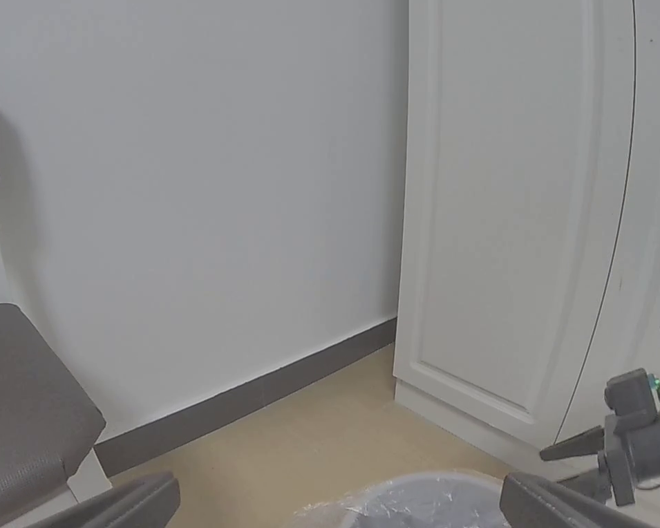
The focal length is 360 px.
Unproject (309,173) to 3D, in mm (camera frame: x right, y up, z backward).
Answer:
(-46, 207, -806)

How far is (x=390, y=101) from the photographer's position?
3.060ft

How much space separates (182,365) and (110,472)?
0.28m

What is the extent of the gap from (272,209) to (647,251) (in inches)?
26.72

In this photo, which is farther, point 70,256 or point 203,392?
point 203,392

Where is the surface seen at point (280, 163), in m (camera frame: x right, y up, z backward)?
(-0.104, 0.214, -0.751)

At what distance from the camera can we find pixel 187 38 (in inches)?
22.05

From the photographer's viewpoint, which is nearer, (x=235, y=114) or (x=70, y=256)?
(x=70, y=256)

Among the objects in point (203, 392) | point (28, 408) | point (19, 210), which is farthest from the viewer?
point (203, 392)

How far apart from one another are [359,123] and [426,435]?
0.77 metres

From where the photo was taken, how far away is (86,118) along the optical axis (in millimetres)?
485

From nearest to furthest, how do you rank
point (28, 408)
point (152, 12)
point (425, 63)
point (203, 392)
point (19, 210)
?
point (28, 408)
point (19, 210)
point (152, 12)
point (425, 63)
point (203, 392)

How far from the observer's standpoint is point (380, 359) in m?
1.07

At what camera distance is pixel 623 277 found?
1.410ft

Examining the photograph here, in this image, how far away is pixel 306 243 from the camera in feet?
2.76

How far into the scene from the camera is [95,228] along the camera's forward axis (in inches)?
20.92

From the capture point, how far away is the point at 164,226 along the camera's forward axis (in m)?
0.61

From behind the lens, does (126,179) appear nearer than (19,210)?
No

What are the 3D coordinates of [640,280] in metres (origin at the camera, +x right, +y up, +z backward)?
(0.445, -0.013, -0.410)

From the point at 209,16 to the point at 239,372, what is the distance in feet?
2.40

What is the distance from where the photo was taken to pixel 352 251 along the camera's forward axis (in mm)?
955

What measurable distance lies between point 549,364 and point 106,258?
2.561 ft

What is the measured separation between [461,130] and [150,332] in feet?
2.21
